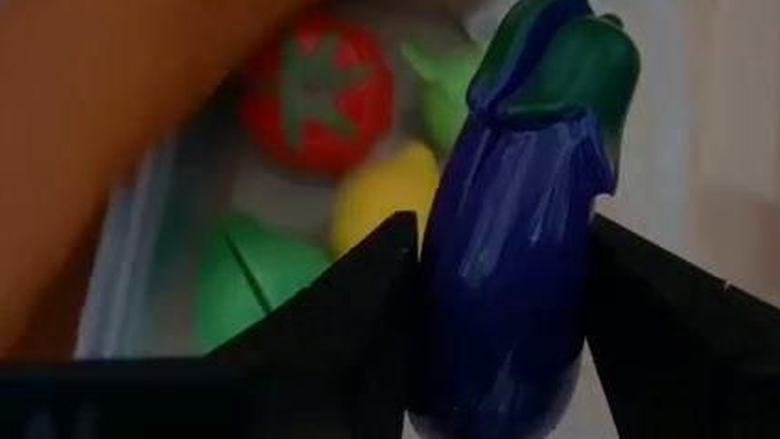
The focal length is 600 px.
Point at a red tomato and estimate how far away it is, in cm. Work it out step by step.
Location: (318, 100)
Edge pixels: (261, 145), (378, 53)
Apparent span = sqrt((378 - 261)**2 + (145 - 53)**2) = 149 px
Physical span ~ 5.0 cm
Depth = focal length * physical span / apparent span = 600 * 5.0 / 149 = 20.1 cm
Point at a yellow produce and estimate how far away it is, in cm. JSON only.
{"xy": [388, 185], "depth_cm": 20.1}
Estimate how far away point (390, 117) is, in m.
0.21
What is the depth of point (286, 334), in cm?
6.3
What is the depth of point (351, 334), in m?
0.06
